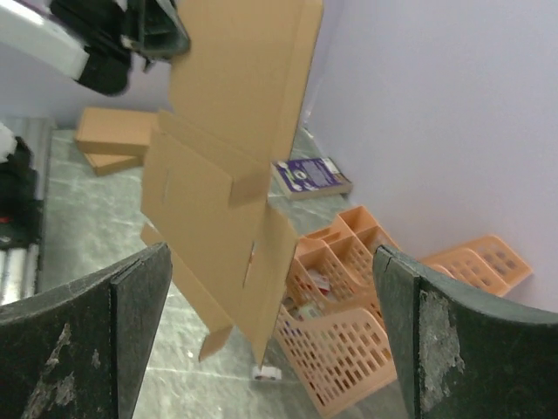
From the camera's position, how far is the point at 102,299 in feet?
0.305

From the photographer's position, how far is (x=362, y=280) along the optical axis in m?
0.767

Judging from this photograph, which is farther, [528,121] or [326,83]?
[326,83]

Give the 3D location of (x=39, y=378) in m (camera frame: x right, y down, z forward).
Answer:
(-0.050, 0.035, 0.069)

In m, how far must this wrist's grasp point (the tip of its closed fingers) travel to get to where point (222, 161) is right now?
0.193

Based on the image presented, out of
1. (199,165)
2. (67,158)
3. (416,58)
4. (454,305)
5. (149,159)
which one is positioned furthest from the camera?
(67,158)

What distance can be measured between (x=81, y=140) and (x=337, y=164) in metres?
0.672

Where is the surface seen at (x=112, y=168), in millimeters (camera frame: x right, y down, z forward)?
(-402, -89, 793)

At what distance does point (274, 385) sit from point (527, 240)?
0.485 meters

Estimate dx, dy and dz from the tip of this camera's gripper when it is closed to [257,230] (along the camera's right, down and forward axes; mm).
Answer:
(-20, 3, 138)

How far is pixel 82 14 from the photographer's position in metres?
0.436

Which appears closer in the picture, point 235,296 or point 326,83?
point 235,296

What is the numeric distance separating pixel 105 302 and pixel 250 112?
8.57 inches

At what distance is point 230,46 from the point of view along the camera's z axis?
30.2 cm

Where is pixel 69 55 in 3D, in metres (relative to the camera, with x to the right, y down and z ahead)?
(-0.293, -0.205, 0.460)

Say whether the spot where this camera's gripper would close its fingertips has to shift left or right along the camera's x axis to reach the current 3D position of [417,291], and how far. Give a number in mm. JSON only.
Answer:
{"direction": "right", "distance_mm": 40}

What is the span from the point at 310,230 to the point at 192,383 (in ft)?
1.402

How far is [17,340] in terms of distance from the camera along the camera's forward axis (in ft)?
0.208

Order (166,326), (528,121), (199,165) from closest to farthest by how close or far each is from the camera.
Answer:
1. (199,165)
2. (528,121)
3. (166,326)

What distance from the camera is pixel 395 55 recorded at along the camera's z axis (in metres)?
0.767

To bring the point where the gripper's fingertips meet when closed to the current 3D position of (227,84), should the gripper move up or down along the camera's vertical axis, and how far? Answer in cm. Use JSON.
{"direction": "up", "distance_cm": 12.8}

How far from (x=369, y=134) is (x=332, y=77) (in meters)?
0.236

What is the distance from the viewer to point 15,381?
0.207 ft

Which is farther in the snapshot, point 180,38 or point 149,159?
point 149,159

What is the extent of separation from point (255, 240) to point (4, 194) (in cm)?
56.7

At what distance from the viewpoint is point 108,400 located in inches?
3.71

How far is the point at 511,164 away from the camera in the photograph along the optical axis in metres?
0.563
